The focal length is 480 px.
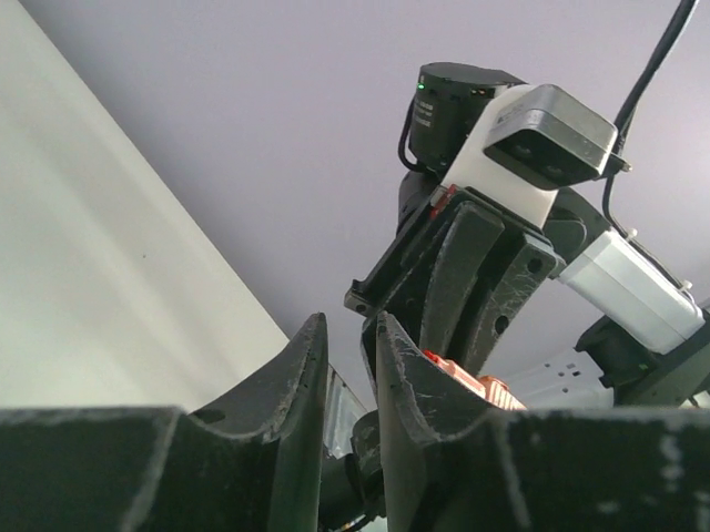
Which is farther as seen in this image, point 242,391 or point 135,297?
point 135,297

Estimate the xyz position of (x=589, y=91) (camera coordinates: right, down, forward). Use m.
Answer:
(0.338, -0.252, 0.682)

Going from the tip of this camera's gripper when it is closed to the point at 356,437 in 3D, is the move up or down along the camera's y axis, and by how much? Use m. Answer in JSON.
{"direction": "down", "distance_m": 0.161}

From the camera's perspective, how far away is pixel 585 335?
1.634 ft

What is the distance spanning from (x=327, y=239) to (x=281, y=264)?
0.086 meters

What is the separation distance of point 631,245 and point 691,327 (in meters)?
0.109

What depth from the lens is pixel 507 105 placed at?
222mm

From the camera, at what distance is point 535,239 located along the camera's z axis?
22.9 cm

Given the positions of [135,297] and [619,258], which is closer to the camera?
[619,258]

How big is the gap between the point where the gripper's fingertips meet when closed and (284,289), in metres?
0.644

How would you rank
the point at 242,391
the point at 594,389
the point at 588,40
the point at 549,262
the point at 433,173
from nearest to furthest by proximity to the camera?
the point at 242,391 → the point at 549,262 → the point at 433,173 → the point at 594,389 → the point at 588,40

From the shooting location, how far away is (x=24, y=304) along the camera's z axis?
357 mm

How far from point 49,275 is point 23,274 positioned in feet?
0.073

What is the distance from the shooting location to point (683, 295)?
41.2 centimetres

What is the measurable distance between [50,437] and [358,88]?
720 mm

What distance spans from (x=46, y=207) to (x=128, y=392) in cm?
19.2

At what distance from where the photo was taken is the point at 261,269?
2.538ft

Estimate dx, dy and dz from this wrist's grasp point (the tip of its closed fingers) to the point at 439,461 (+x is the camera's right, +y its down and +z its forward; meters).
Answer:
(0.009, 0.001, -0.103)

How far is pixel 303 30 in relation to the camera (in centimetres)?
67.8

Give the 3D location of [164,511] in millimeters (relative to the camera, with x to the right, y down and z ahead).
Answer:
(-13, 17, 32)

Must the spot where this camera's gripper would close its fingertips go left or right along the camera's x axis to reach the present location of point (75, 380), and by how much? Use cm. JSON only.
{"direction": "left", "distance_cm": 20.8}

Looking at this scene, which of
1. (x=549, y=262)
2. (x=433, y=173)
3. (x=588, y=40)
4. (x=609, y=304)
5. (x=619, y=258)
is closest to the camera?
(x=549, y=262)

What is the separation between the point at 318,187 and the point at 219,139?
0.547 ft

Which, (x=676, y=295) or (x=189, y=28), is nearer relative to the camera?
(x=676, y=295)

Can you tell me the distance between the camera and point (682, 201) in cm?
71.3

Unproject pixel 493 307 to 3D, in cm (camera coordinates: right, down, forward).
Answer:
(6.6, 2.0, 22.7)

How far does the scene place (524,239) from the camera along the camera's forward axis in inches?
8.82
